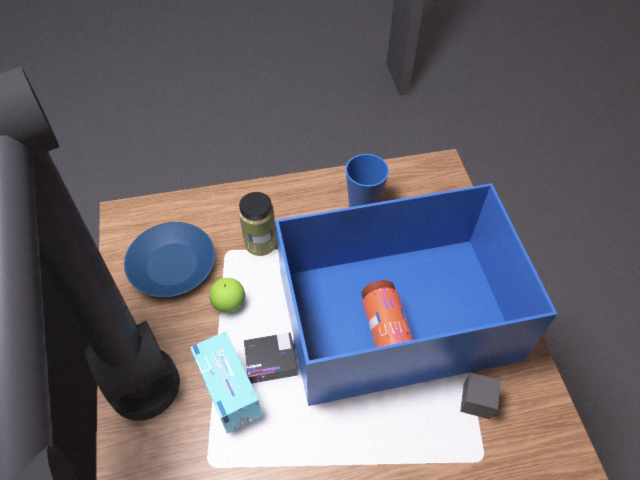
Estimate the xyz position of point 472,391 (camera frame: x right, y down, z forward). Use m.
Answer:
(0.241, 0.239, 0.934)

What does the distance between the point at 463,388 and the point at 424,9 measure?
2.087 meters

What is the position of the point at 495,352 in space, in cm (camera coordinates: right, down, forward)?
(28.3, 18.1, 95.3)

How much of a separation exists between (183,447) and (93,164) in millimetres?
1424

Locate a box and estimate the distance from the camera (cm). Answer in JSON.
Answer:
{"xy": [270, 358], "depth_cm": 98.8}

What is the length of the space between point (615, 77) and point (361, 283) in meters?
1.830

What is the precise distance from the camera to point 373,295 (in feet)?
3.335

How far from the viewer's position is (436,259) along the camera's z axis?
1.133 m

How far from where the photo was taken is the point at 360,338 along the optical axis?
103.7cm

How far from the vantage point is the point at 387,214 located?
1.024 meters

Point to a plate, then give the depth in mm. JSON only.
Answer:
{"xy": [169, 259], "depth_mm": 1129}

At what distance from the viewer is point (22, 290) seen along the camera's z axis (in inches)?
22.16

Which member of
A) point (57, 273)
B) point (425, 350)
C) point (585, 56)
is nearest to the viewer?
point (57, 273)

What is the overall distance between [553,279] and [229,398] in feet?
4.148

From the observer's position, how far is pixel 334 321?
105.6 centimetres

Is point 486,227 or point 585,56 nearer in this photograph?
point 486,227

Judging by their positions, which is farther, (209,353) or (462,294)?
(462,294)

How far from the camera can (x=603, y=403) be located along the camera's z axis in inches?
62.85

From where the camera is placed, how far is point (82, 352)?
1359 mm
